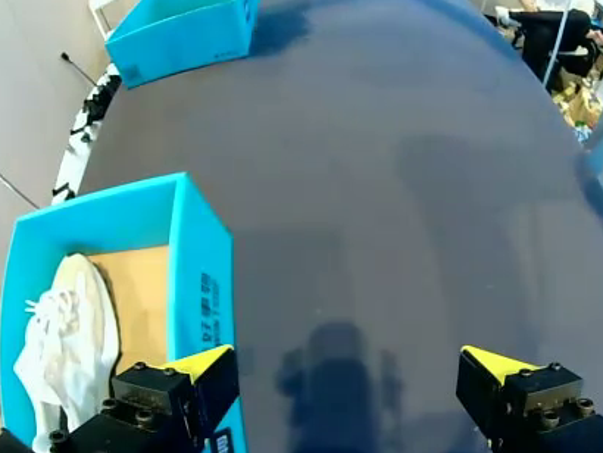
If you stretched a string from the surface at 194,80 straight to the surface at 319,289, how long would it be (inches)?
19.5 inches

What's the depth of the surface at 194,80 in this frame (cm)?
57.0 centimetres

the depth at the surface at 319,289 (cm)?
35.9 centimetres

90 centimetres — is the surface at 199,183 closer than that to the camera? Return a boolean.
true

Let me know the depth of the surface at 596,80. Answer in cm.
137.2 centimetres

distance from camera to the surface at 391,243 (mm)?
373 millimetres

